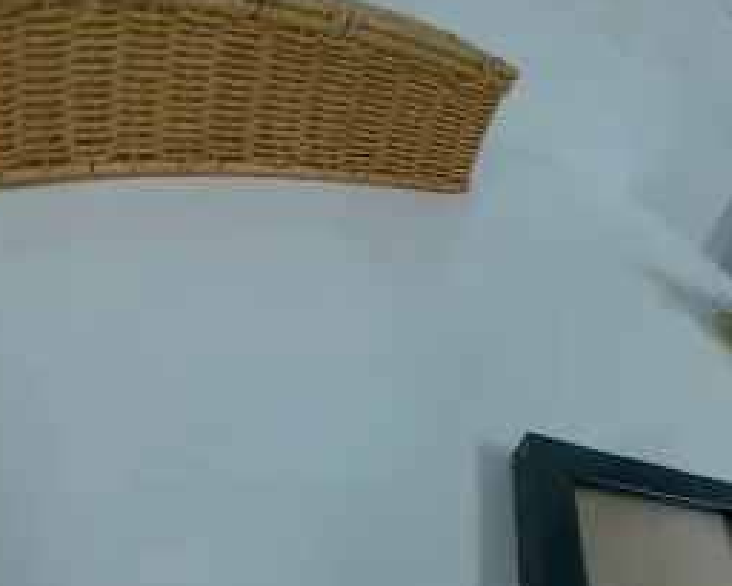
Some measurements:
Pixel column 195, row 410 lies at roughly 13.3 cm from the camera.
In this image, the depth of pixel column 730, row 424 is roughly 17.2 cm.
distance from pixel column 295, row 518 to pixel column 547, row 538 is roughly 7.0 cm
The distance of pixel column 278, row 404 from pixel column 730, row 107 is about 76.6 cm.
The picture puts pixel column 278, row 404 at a depth of 14.0 cm.
The vector from pixel column 730, row 424 to pixel column 696, row 427 has a length of 3.6 cm.
Between pixel column 730, row 107 and pixel column 295, row 518, the one that comes first in depth is pixel column 295, row 518.
